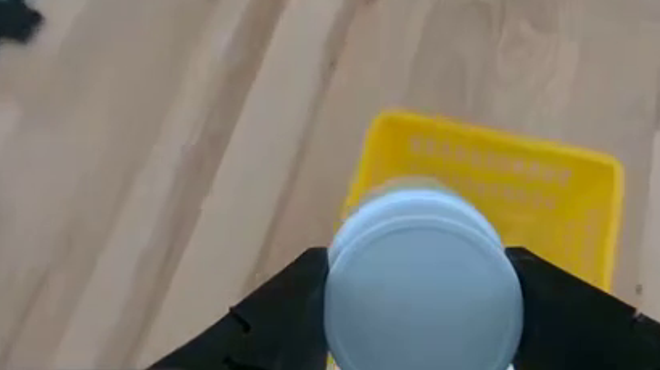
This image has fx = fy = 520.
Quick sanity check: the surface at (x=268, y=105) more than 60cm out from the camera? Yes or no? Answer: no
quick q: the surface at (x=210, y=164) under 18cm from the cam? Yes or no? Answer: no
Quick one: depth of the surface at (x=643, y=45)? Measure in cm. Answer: 29.8
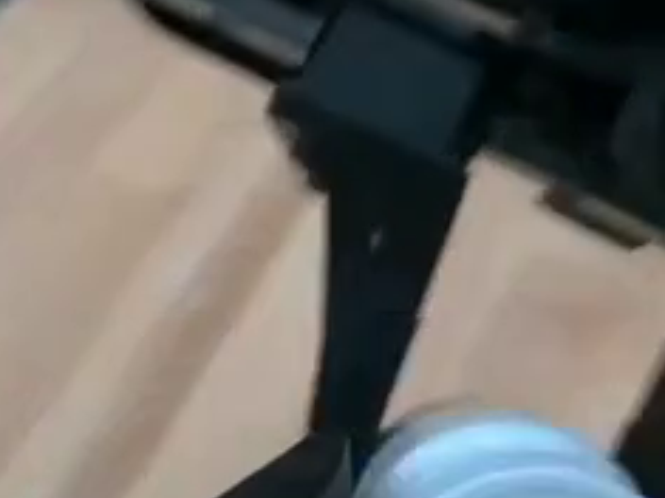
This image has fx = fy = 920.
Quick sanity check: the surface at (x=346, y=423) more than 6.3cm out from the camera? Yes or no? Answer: yes
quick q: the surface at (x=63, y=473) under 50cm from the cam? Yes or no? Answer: yes
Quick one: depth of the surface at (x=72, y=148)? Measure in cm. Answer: 42.0
